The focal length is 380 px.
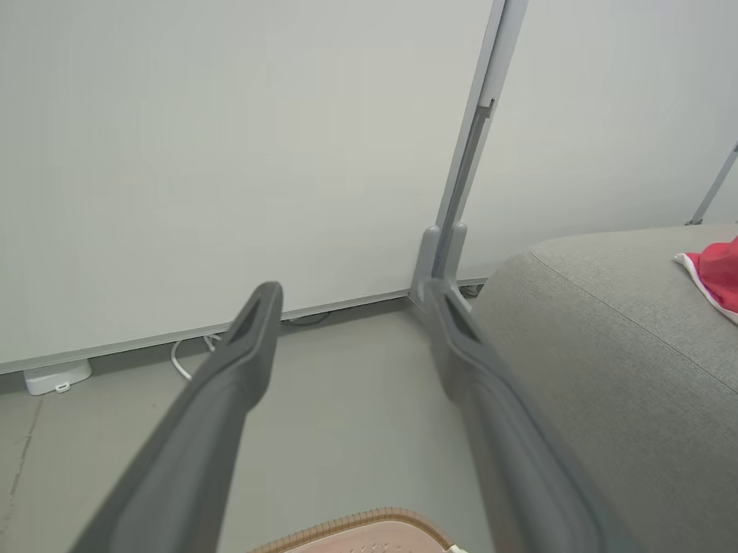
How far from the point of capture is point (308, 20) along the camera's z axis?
49.8 cm

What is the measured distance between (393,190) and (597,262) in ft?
1.207

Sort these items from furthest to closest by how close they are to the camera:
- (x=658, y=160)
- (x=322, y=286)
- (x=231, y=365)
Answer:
1. (x=658, y=160)
2. (x=322, y=286)
3. (x=231, y=365)

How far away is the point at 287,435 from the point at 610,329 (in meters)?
0.491

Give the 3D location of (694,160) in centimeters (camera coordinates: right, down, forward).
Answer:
(99.2, -35.5, 110.7)

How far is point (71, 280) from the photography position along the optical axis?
0.532 metres

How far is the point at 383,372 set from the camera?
2.506 feet

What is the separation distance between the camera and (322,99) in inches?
22.19

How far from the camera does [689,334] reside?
0.388 meters

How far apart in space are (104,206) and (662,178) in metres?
1.384

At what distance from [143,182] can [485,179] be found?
65.0cm

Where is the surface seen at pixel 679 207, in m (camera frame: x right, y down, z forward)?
(1.031, -0.228, 1.220)

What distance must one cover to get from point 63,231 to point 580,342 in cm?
68.8

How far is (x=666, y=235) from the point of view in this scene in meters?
0.628

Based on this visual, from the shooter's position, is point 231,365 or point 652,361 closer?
point 231,365

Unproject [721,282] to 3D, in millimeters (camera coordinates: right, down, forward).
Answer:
(411, 7, 427)

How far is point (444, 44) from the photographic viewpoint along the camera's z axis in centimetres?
60.7

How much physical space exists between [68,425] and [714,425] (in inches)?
32.26

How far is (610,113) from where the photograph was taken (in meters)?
0.854

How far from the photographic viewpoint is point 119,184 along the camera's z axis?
1.632ft

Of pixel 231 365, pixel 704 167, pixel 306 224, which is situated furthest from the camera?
pixel 704 167

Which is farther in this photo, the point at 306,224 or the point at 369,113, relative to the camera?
the point at 306,224

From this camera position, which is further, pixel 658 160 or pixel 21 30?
pixel 658 160
